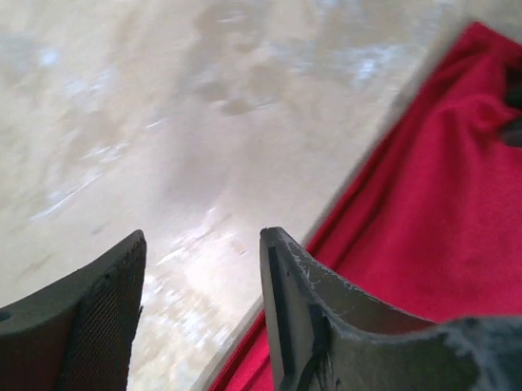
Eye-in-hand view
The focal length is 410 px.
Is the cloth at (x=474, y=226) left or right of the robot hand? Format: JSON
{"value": "right"}
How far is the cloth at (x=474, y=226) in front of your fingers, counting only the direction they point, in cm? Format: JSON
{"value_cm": 2.5}
